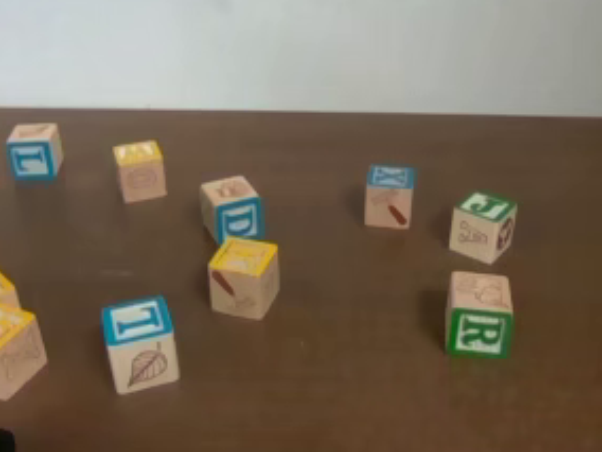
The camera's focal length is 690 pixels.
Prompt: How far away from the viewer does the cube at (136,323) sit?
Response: 32.4 cm from the camera.

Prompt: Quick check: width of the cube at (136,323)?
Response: Around 2.9 cm, I'd say.

